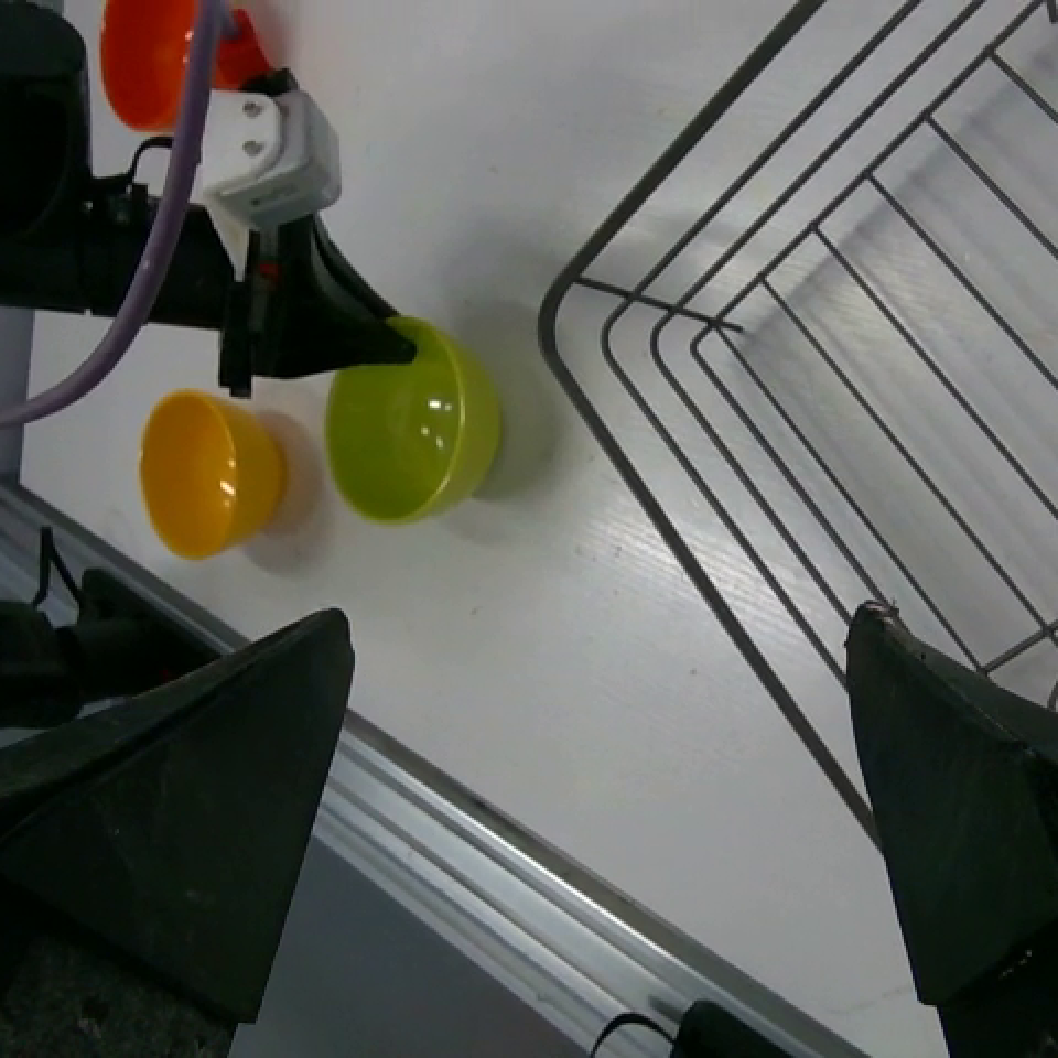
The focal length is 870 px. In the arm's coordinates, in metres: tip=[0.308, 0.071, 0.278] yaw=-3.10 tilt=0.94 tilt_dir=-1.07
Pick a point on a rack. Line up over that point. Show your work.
Rack: at (940, 336)
Going straight down, the gripper lands at: (943, 534)
Gap right in the image: about -0.003 m
Gap up in the image: about 0.084 m
Image right, in the arm's axes = (cos(yaw), sin(yaw)) = (cos(-3.10), sin(-3.10)) = (-0.999, -0.042)
Image up, in the arm's axes = (-sin(yaw), cos(yaw)) = (0.042, -0.999)
Move = gap right * image right + gap up * image up = -0.003 * (-0.999, -0.042) + 0.084 * (0.042, -0.999) = (0.007, -0.084) m
Goal = tip + move = (0.308, 0.071) + (0.007, -0.084) = (0.315, -0.013) m
Length of the move = sqrt(0.007^2 + (-0.084)^2) = 0.084 m
Lined up to begin with (within 0.02 m)? 0.084 >= 0.02, so no
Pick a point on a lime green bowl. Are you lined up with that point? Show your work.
Lime green bowl: at (411, 428)
Going straight down, the gripper lands at: (943, 534)
Gap right in the image: about -0.293 m
Gap up in the image: about 0.052 m
Image right, in the arm's axes = (cos(yaw), sin(yaw)) = (cos(-3.10), sin(-3.10)) = (-0.999, -0.042)
Image up, in the arm's axes = (-sin(yaw), cos(yaw)) = (0.042, -0.999)
Move = gap right * image right + gap up * image up = -0.293 * (-0.999, -0.042) + 0.052 * (0.042, -0.999) = (0.295, -0.040) m
Goal = tip + move = (0.308, 0.071) + (0.295, -0.040) = (0.603, 0.031) m
Length of the move = sqrt(0.295^2 + (-0.040)^2) = 0.298 m
Lined up (within 0.02 m)? 0.298 >= 0.02, so no
